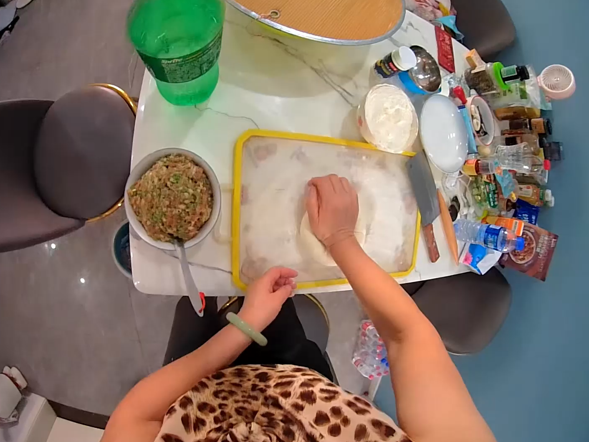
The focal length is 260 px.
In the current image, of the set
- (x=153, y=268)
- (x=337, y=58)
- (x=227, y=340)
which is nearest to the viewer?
(x=227, y=340)

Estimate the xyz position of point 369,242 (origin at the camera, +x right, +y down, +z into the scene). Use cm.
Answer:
(16.2, 4.7, 54.0)

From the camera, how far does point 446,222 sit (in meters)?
0.62

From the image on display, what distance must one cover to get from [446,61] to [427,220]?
0.49 m

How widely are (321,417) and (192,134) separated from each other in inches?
17.97

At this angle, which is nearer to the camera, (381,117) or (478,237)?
(381,117)

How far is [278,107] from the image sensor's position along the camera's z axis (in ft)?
1.48

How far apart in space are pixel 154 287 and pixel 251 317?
0.696 feet

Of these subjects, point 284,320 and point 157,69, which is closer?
point 157,69

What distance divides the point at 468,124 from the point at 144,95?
79.9 centimetres

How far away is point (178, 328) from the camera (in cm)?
67.8

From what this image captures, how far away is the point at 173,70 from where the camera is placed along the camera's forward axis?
0.730ft

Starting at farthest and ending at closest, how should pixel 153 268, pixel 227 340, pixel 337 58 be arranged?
pixel 337 58, pixel 153 268, pixel 227 340

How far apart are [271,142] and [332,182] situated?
129 mm

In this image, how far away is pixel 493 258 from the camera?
0.62m

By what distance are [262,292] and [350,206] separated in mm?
211

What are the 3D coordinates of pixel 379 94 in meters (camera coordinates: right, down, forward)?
(0.162, -0.236, 0.424)

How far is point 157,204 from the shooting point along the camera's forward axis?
319 mm

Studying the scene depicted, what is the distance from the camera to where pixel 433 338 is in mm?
266

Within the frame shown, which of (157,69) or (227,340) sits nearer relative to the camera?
(157,69)

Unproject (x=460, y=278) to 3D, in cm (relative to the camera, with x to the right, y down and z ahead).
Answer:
(70.8, 24.3, 90.3)

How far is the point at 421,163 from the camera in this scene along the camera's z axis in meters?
0.55

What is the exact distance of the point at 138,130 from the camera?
381 millimetres
